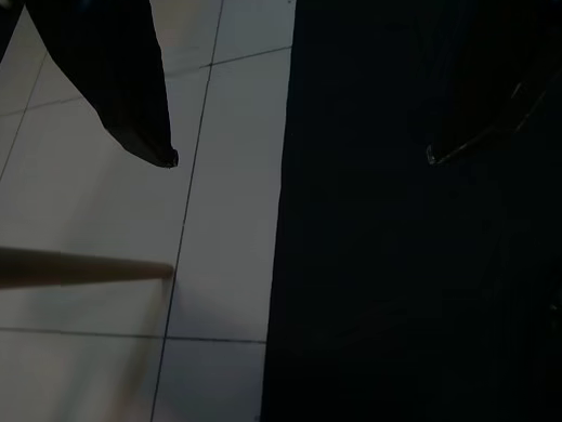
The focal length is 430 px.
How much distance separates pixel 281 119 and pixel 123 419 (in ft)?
1.648

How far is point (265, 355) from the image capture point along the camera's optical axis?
1.799ft

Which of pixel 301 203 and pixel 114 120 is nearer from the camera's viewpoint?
pixel 114 120

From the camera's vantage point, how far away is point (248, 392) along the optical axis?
54.4 cm

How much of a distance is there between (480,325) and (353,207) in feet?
0.674

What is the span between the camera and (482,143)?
92 millimetres

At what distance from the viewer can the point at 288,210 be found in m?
0.613

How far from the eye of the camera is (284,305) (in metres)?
0.562

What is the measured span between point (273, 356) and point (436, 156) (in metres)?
0.476

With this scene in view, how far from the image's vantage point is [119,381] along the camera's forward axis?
2.041 ft

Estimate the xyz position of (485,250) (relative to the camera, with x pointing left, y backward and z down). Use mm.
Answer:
(-234, -495, 45)

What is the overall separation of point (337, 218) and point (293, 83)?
10.14 inches

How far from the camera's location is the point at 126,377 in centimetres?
62.0

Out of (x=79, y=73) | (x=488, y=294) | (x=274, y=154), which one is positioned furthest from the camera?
(x=274, y=154)

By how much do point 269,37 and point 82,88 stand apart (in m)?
0.753

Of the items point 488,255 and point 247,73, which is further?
point 247,73

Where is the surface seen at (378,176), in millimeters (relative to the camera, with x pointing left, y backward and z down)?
(-130, -579, -46)

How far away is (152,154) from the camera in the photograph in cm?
10.0

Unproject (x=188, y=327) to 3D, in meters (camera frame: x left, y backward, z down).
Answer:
(0.132, -0.611, 0.167)

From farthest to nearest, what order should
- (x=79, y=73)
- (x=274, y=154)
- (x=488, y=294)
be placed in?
(x=274, y=154) > (x=488, y=294) > (x=79, y=73)

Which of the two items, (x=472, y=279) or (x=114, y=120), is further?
(x=472, y=279)

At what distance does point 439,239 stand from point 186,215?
38.2 cm

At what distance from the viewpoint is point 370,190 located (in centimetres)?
57.5
